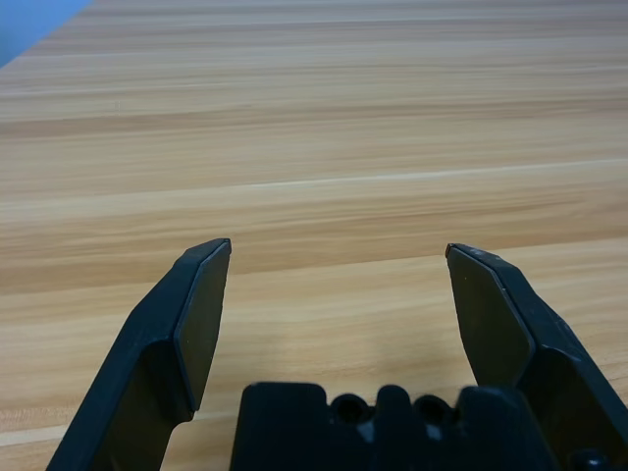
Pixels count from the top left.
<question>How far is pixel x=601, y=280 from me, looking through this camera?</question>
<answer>21.5cm</answer>
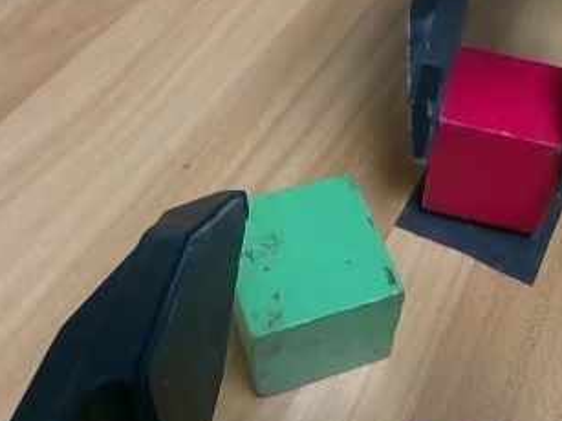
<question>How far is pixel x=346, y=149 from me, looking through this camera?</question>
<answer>25.8cm</answer>
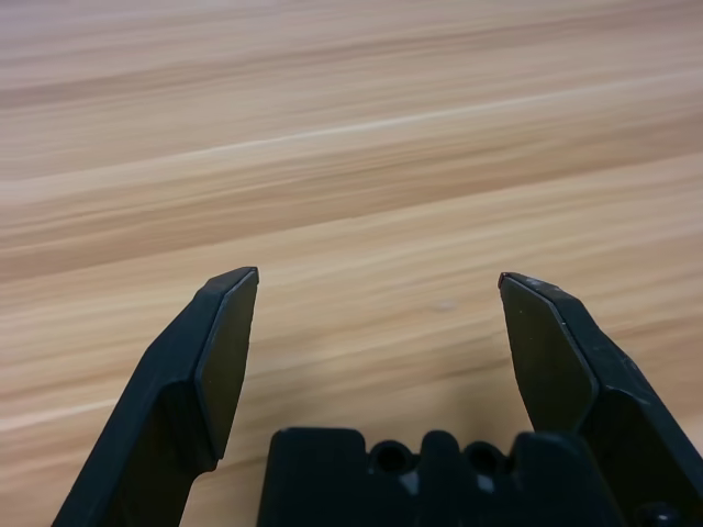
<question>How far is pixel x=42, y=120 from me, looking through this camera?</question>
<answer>30.9cm</answer>
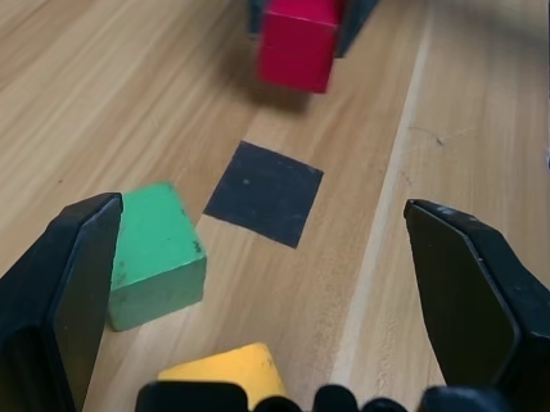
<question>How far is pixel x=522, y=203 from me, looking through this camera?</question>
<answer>28.5cm</answer>
